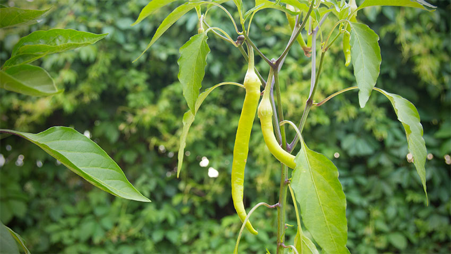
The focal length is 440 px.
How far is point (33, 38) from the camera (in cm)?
35.8
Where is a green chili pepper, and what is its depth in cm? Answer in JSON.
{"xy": [244, 138], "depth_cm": 34.8}
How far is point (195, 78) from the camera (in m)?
0.346
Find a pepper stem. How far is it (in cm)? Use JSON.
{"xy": [250, 58], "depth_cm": 35.5}
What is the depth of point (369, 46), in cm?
34.6
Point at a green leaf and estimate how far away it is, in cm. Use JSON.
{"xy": [410, 131], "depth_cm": 36.3}
